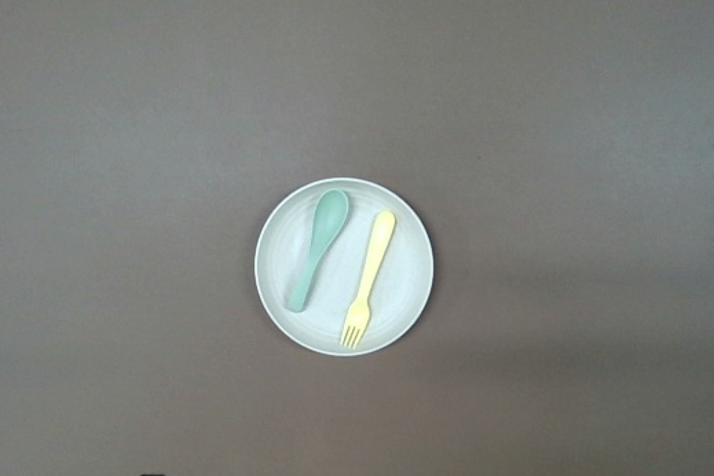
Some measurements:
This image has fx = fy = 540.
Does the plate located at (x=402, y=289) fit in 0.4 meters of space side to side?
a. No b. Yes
b
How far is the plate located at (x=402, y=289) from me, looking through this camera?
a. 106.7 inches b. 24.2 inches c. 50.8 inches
b
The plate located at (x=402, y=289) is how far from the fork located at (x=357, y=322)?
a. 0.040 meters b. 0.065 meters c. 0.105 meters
b
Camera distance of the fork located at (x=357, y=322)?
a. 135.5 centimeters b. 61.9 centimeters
b
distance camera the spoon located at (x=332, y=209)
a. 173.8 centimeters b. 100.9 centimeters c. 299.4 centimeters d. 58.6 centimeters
d
